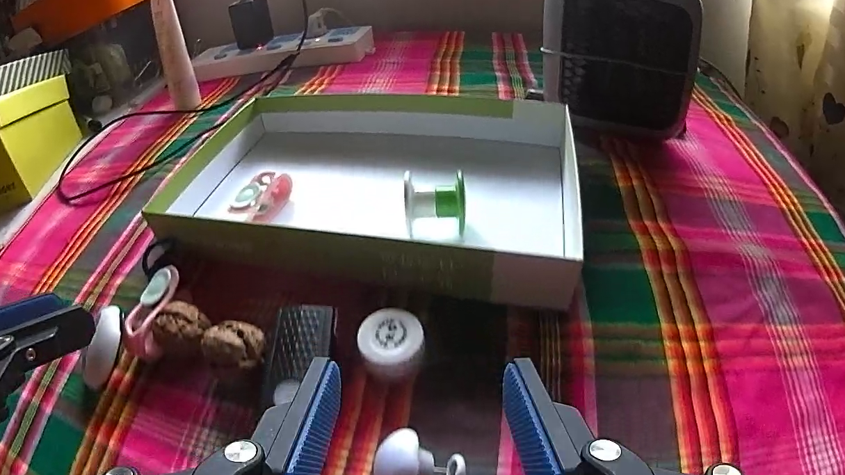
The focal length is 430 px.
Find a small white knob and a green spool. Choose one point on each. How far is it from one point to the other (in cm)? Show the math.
Small white knob: pixel (398, 462), depth ≈ 12.7 cm
Green spool: pixel (444, 204), depth ≈ 21.5 cm
Difference across the image ≈ 9.5 cm
Depth difference = 21.5 − 12.7 = 8.8 cm
Total distance = √(difference across the image² + depth difference²) = √(9.5² + 8.8²) = 12.9 cm
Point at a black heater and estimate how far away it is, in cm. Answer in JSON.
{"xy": [626, 48], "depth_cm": 24.1}
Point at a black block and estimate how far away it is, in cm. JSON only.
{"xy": [300, 343], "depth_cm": 16.3}
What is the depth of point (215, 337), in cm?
16.2
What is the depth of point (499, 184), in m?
0.258
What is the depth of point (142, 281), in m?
0.225
